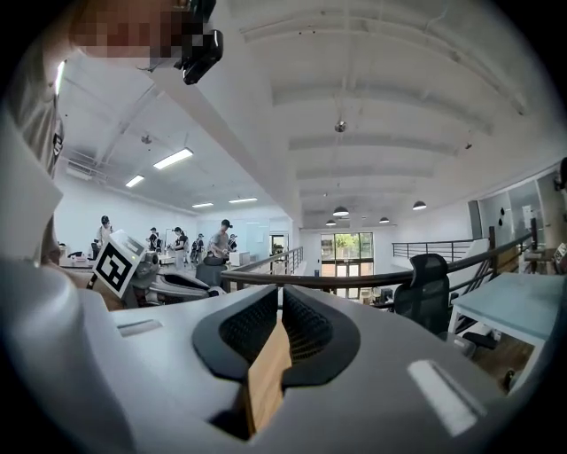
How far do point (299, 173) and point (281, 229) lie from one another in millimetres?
2445

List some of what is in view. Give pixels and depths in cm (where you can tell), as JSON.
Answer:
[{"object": "black railing", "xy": [373, 280], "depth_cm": 78.1}, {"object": "office chair", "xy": [427, 297]}]

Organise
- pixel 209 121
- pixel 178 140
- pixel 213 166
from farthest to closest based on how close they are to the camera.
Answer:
pixel 213 166 → pixel 178 140 → pixel 209 121

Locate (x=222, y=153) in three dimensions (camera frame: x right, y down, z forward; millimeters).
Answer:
(-1740, -2010, 3436)

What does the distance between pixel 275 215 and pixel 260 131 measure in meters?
4.371

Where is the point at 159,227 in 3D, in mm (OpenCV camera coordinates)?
(-5588, 194, 4815)

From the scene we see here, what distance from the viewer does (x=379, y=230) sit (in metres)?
6.304

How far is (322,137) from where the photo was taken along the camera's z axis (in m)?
2.982

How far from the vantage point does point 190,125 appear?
2.224 metres

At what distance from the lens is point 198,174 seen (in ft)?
14.405

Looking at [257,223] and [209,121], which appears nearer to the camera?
[209,121]

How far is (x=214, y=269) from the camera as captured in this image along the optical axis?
1843 millimetres

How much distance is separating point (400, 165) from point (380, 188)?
1575mm

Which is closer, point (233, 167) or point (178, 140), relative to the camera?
point (178, 140)

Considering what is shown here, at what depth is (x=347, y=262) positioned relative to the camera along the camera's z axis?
21.248ft

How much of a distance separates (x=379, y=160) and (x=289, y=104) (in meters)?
3.416

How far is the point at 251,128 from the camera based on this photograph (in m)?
1.332

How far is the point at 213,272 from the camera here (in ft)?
5.865
